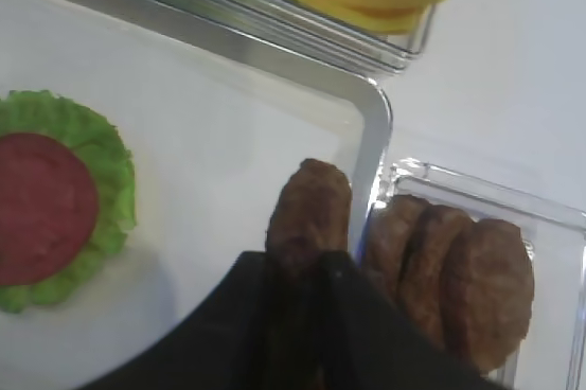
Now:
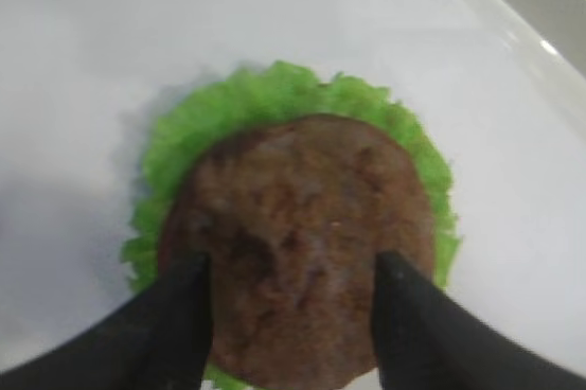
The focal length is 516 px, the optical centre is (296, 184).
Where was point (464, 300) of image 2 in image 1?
[180, 214]
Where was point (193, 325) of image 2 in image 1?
on the gripper
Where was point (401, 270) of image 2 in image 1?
on the gripper
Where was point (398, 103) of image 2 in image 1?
[64, 98]
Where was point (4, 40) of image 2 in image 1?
out of view
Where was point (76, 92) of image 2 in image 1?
out of view
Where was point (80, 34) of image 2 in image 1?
out of view
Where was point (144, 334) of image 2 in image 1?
on the gripper
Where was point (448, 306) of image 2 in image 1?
on the gripper
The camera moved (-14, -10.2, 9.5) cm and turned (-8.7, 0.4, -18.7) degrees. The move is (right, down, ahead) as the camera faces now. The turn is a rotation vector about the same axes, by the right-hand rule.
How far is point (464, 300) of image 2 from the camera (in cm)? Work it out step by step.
Match in image 1: (180, 214)
Lens distortion: small
With the camera's turn undone = (180, 214) rotated by (8.7, -0.4, 18.7) degrees = (185, 97)
Shift in x = 185 − 464 = -279 px
Pixels from centre = 185 − 296 = -111 px
Depth = (focal length × move right − pixels from centre × move ahead) / shift = (516 × (-14) − (-111) × 9.5) / (-279) = (-7224 − (-1054.5)) / (-279) = -6169.5 / (-279) = 22.1 cm
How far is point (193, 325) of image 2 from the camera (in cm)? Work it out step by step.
Match in image 1: it moves with the camera, so can't triangulate
Depth ≈ 10.1 cm
